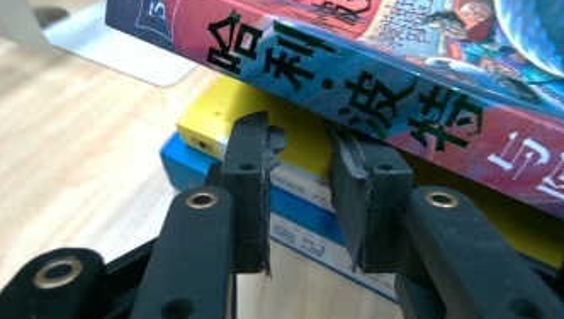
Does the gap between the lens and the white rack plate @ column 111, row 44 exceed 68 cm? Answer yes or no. No.
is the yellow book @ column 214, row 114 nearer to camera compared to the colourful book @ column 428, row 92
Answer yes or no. No.
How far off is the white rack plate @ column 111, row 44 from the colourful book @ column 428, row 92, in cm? About 25.9 cm.
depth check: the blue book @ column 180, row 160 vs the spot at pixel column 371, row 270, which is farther The blue book @ column 180, row 160.
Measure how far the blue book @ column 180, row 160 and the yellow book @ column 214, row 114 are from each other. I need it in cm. About 2.5 cm.
